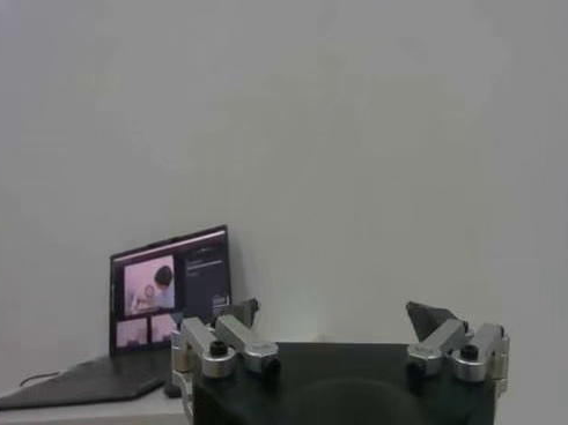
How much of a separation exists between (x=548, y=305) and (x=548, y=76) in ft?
1.294

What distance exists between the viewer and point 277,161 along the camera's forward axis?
2.851ft

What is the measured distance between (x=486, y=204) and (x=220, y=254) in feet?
1.855

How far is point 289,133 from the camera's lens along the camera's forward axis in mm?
860

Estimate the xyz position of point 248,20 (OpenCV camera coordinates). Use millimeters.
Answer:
(-87, -476, 952)

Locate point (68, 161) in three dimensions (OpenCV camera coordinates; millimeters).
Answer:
(-645, -155, 1205)

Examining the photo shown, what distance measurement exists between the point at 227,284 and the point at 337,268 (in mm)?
252

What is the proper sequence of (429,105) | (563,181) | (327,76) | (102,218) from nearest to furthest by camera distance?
(563,181), (429,105), (327,76), (102,218)

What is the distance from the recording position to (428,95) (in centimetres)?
71.9

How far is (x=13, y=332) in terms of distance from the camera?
1.258 meters

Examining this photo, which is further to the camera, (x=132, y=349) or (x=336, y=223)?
(x=132, y=349)

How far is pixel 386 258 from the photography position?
0.727m

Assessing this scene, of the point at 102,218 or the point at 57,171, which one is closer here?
the point at 102,218

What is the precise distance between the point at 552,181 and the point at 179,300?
810 millimetres

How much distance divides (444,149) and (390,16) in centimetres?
31.3

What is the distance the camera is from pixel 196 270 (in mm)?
910

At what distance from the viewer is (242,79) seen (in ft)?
3.083

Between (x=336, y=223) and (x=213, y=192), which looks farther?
(x=213, y=192)

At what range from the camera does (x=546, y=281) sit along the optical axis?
593 millimetres

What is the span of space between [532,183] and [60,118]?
1300mm

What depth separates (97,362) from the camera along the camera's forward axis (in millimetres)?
956

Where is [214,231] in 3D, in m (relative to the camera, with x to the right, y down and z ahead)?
(-0.157, 0.044, 0.897)

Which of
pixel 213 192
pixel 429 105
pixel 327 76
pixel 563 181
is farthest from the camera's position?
pixel 213 192
